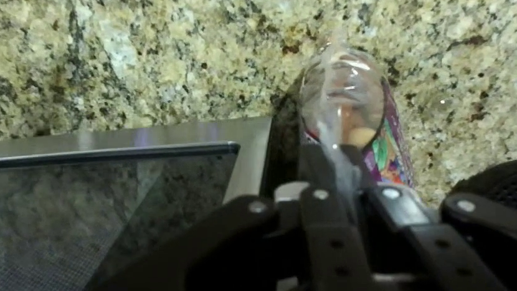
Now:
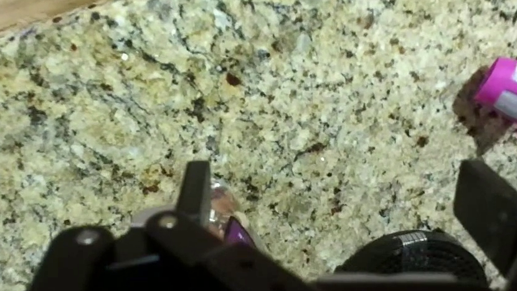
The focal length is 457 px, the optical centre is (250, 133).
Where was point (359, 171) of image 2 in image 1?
[516, 78]
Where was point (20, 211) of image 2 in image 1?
[164, 44]
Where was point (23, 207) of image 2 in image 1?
[168, 40]
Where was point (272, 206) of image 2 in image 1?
[409, 96]
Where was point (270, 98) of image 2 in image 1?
out of view
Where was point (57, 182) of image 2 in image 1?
[204, 21]
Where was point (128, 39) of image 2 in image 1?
out of view
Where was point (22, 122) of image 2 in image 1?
out of view
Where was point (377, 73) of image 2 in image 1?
out of view
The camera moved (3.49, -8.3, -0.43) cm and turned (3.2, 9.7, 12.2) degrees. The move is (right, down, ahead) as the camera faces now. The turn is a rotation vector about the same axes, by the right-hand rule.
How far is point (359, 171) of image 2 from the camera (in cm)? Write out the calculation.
Same point in image 1: (516, 78)
Lens distortion: small
Without the rotation = (516, 78) rotated by (-3.2, -9.7, -12.2) degrees = (407, 64)
Parallax in y = 64 - 171 = -107 px
Pixels from centre = 64 - 133 = -69 px
Depth = (focal length · move down - pixels from centre · move ahead) / parallax = (457 · (-8.3) - (-69) · (-0.43)) / (-107) = (-3793.1 - 29.67) / (-107) = -3822.77 / (-107) = 35.7 cm
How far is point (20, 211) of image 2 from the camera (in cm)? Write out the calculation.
Same point in image 1: (164, 44)
Lens distortion: small
Without the rotation = (164, 44) rotated by (-3.2, -9.7, -12.2) degrees = (67, 96)
Parallax in y = 96 - 211 = -115 px
Pixels from centre = 96 - 133 = -37 px
Depth = (focal length · move down - pixels from centre · move ahead) / parallax = (457 · (-8.3) - (-37) · (-0.43)) / (-115) = (-3793.1 - 15.91) / (-115) = -3809.01 / (-115) = 33.1 cm
